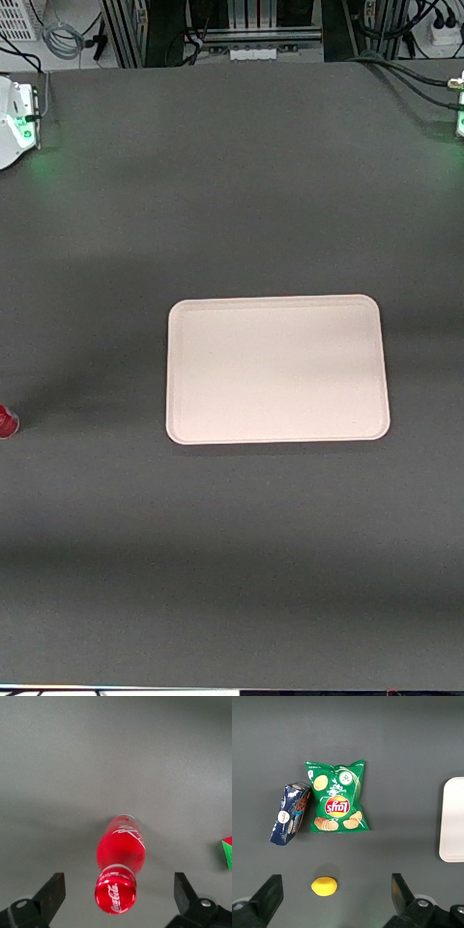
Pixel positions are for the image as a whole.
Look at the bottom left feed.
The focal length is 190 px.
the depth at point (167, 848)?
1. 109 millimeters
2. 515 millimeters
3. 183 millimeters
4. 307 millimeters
4.
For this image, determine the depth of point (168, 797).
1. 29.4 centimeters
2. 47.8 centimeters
1.
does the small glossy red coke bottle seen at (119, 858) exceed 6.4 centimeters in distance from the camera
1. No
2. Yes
2.
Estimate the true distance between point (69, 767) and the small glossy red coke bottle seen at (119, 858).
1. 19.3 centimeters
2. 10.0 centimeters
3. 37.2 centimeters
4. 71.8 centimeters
1.
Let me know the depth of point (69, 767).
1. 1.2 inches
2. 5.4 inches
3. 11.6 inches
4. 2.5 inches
3.
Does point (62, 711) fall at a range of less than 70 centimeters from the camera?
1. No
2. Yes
2.
